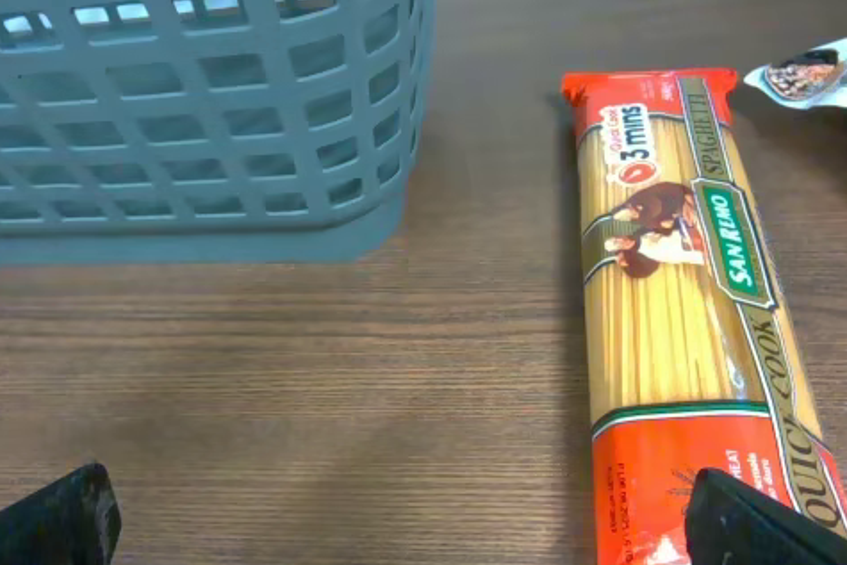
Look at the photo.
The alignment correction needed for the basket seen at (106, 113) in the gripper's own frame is 12 centimeters to the left and 4 centimeters up.
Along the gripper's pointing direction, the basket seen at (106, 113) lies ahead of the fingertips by 17 centimeters.
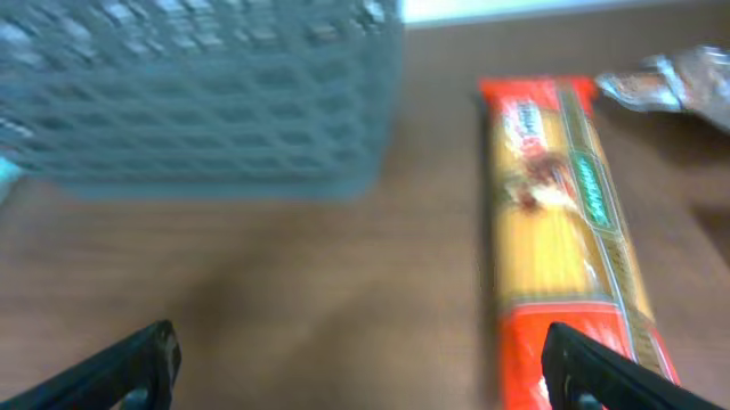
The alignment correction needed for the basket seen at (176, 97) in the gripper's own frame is 12 centimeters to the left and 4 centimeters up.
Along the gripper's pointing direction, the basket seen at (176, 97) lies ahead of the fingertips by 17 centimeters.
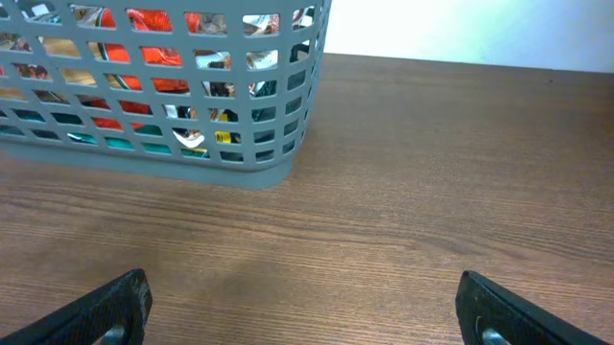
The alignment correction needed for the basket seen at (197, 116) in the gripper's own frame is 9 centimeters to the left and 1 centimeter up.
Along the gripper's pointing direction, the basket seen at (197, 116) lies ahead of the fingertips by 17 centimeters.
